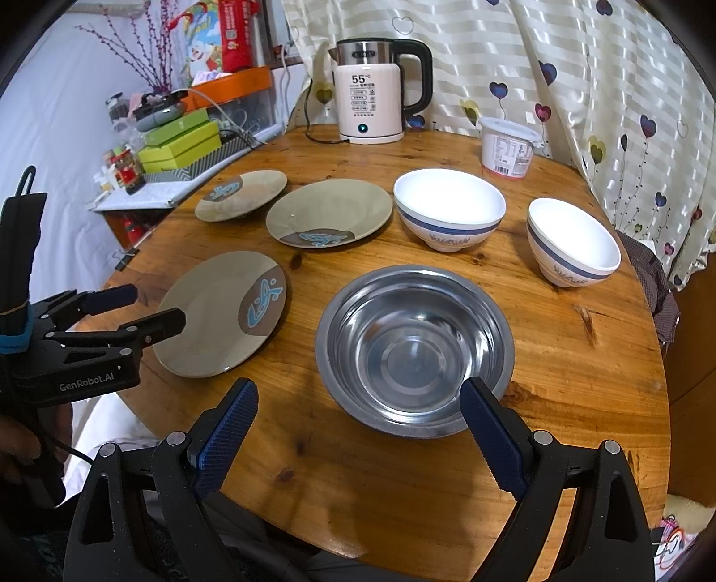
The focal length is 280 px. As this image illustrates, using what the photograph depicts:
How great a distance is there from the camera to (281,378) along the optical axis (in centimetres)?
20.2

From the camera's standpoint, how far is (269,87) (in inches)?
24.42

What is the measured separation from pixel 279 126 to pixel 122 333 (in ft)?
2.766

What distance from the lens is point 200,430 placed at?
0.071 m

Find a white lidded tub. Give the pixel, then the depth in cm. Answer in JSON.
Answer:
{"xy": [508, 148], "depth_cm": 34.8}

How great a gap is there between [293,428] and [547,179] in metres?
0.576

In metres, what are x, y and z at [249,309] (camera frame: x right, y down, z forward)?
(-0.100, 0.005, 0.242)

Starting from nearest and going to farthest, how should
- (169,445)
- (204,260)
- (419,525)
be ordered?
(169,445), (419,525), (204,260)

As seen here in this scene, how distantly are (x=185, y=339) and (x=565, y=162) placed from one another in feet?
2.823

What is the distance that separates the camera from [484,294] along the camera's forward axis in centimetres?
18.8

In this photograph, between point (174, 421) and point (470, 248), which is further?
point (470, 248)

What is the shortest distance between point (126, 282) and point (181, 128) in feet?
1.420

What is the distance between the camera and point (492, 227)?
217mm

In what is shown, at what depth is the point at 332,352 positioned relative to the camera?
0.569ft

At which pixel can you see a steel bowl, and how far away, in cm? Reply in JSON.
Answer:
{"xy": [414, 349], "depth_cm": 20.6}

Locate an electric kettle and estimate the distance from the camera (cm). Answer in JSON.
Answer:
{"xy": [374, 90], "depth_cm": 41.2}

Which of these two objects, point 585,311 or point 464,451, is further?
point 585,311

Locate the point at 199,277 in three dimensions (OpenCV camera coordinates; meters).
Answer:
(-0.175, -0.030, 0.269)

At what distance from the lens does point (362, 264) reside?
0.894 ft

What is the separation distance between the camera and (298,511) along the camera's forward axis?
13.8cm
